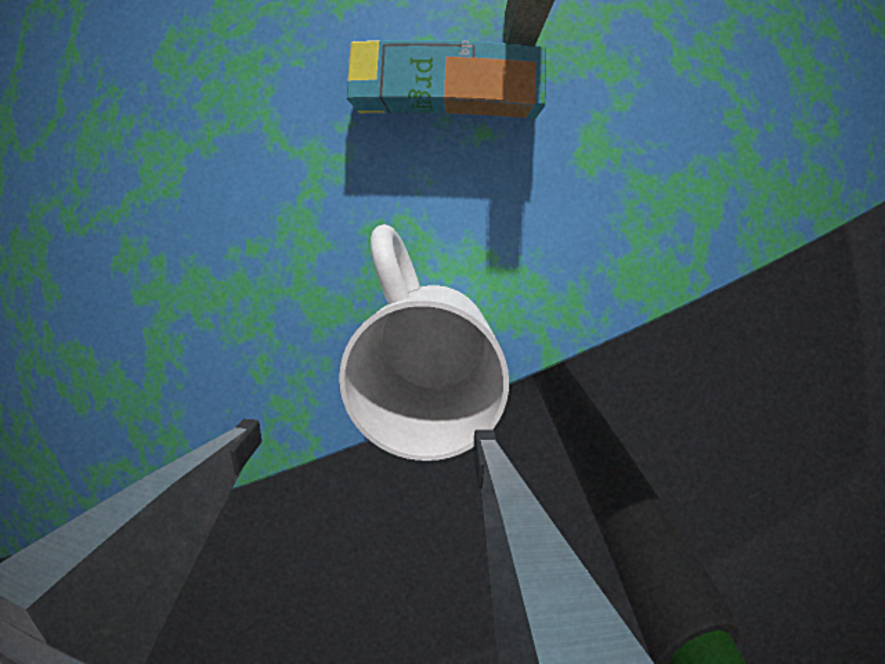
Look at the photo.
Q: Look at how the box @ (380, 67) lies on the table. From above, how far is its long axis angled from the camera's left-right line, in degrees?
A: about 2 deg
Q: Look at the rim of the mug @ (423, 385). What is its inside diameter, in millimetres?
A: about 66 mm
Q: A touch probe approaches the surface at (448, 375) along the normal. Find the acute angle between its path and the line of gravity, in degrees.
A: about 0 deg
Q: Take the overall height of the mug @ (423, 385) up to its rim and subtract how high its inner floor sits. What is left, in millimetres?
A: about 75 mm
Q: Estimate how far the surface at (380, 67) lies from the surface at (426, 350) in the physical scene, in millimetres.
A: about 157 mm
